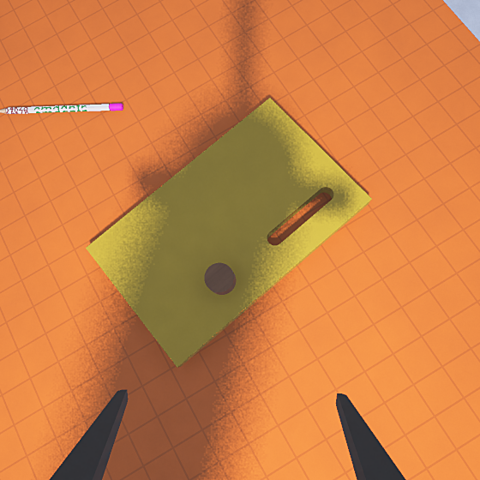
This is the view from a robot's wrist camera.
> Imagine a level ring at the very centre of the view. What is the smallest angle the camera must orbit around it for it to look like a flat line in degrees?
roughly 76 degrees
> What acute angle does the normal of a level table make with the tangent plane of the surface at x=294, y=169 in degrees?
roughly 90 degrees
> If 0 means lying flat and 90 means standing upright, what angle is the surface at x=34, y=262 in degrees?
roughly 0 degrees
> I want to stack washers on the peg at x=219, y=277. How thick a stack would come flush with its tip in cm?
roughly 2 cm
